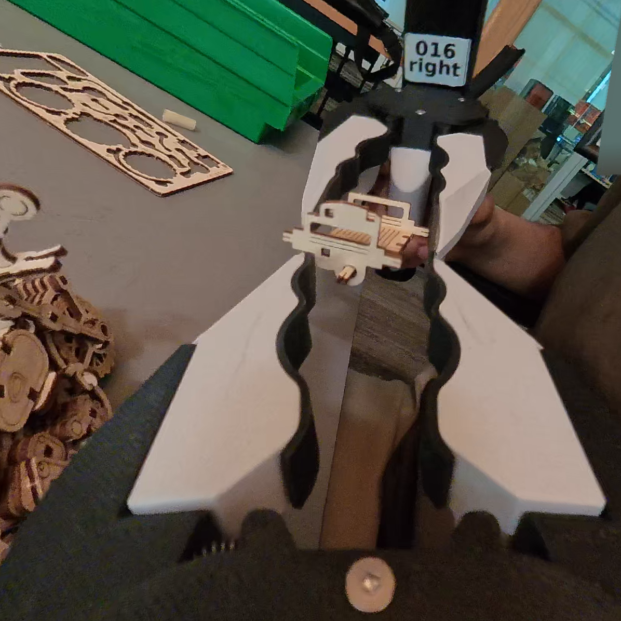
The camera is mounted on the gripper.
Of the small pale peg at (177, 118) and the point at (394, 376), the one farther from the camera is the point at (394, 376).
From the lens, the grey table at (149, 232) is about 0.262 meters away.
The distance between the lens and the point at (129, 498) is 0.070 meters.
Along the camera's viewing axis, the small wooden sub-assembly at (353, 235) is 0.154 meters out.
